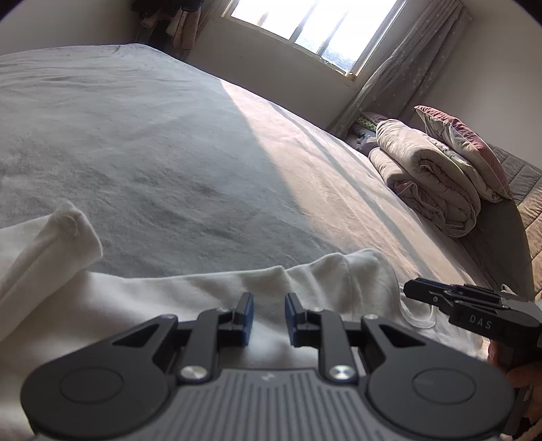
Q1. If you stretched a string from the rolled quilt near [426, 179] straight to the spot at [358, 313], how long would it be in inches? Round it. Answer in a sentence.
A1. The direct distance between the rolled quilt near [426, 179] and the spot at [358, 313] works out to 35 inches.

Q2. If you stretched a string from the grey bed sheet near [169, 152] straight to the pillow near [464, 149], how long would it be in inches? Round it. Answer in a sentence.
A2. The direct distance between the grey bed sheet near [169, 152] and the pillow near [464, 149] works out to 45 inches.

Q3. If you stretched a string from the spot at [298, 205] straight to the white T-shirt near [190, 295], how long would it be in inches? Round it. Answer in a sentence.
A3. The direct distance between the spot at [298, 205] and the white T-shirt near [190, 295] works out to 9 inches.

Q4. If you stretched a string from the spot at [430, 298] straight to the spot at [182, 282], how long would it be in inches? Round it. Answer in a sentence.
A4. The direct distance between the spot at [430, 298] and the spot at [182, 282] works out to 8 inches.

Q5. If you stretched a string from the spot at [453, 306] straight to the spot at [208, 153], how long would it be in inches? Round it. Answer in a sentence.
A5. The direct distance between the spot at [453, 306] and the spot at [208, 153] works out to 13 inches.

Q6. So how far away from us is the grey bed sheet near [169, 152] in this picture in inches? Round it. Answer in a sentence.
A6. The grey bed sheet near [169, 152] sits 10 inches from the camera.

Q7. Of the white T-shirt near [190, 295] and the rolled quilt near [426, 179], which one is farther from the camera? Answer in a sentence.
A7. Between the rolled quilt near [426, 179] and the white T-shirt near [190, 295], the one lying at greater depth is the rolled quilt.

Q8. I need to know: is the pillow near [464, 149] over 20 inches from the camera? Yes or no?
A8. Yes

